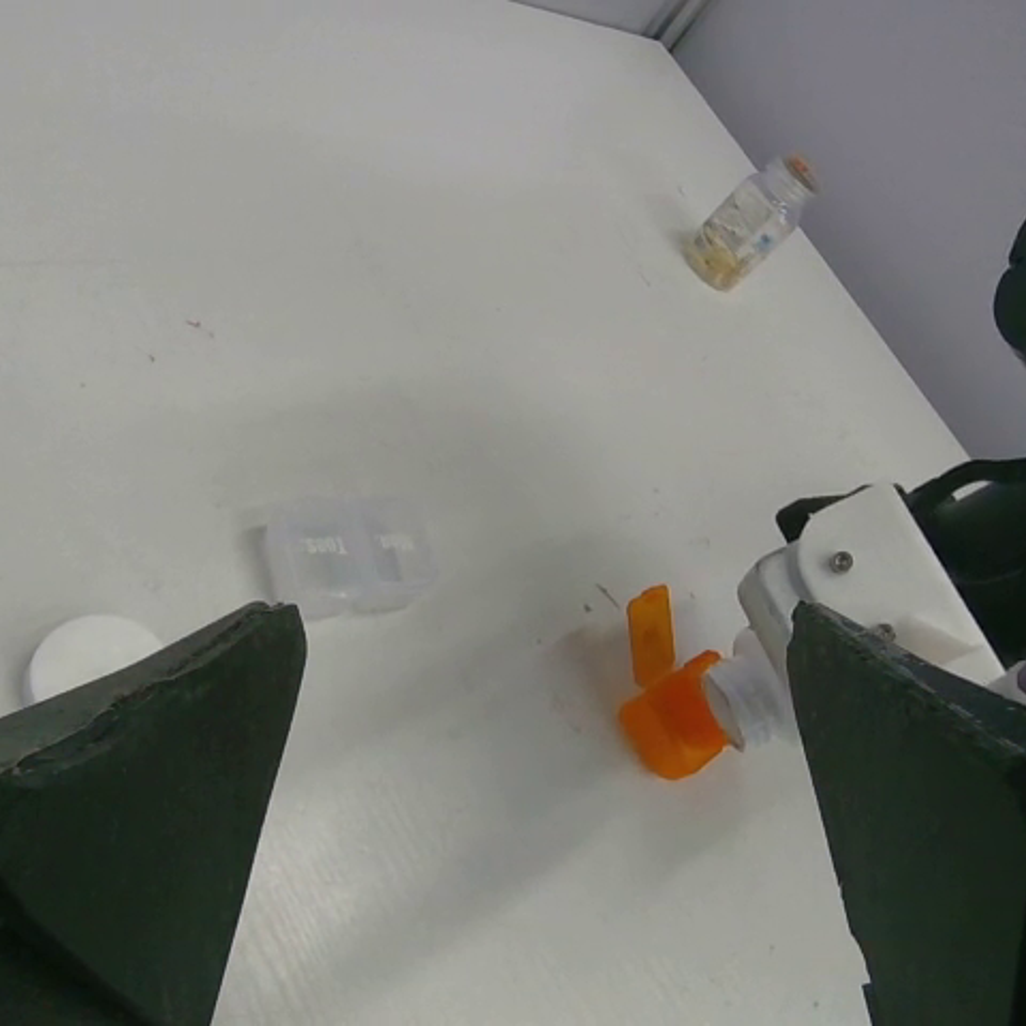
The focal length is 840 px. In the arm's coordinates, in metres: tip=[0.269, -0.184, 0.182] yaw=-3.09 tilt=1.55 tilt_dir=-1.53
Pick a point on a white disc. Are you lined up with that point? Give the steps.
White disc: at (90, 653)
Spot straight below the gripper: (260, 856)
Gap right in the picture ~ -0.066 m
Gap up in the picture ~ 0.049 m
Picture right, in the arm's axes = (cos(yaw), sin(yaw)) = (cos(-3.09), sin(-3.09)) = (-0.999, -0.052)
Picture up, in the arm's axes = (-sin(yaw), cos(yaw)) = (0.052, -0.999)
Move = gap right * picture right + gap up * picture up = -0.066 * (-0.999, -0.052) + 0.049 * (0.052, -0.999) = (0.068, -0.046) m
New position = tip + move = (0.269, -0.184) + (0.068, -0.046) = (0.337, -0.230) m
Distance to move = sqrt(0.068**2 + (-0.046)**2) = 0.082 m
Lined up (within 0.02 m)? 0.082 >= 0.02, so no
